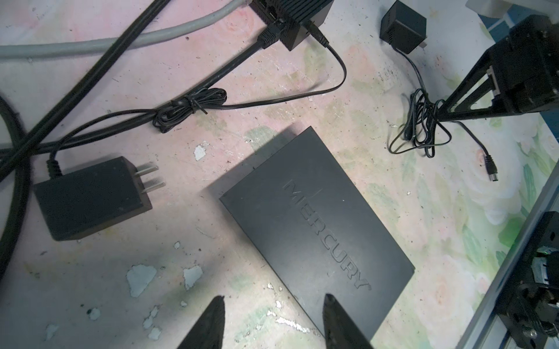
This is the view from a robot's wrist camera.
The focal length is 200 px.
Q1. Suppose a depth-based mist overlay is applied to the picture. Which of the Mercury switch at pixel (x=314, y=236) or the barrel plug at pixel (x=491, y=174) would be hidden less by the mist?
A1. the Mercury switch

Q2. Is the sign of range_to(the Mercury switch at pixel (x=314, y=236)) minus range_to(the barrel plug at pixel (x=491, y=174)) negative or positive?
A2. negative

Q3. If the arm on the image's left takes whichever of the two is further left, which does it take, the Mercury switch at pixel (x=314, y=236) or the barrel plug at pixel (x=491, y=174)?
A3. the Mercury switch

Q4. Would turning the camera left swing it toward or away from the barrel plug at pixel (x=491, y=174)?
A4. away from

